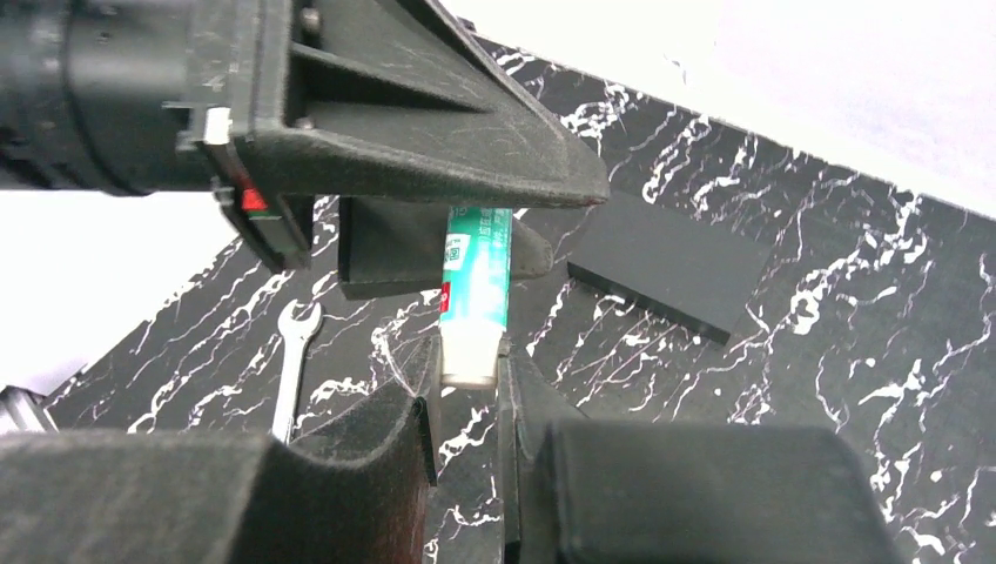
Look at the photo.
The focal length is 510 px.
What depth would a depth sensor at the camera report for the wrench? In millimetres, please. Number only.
521
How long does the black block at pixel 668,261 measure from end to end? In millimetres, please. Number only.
156
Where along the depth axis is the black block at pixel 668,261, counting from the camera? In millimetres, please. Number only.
468
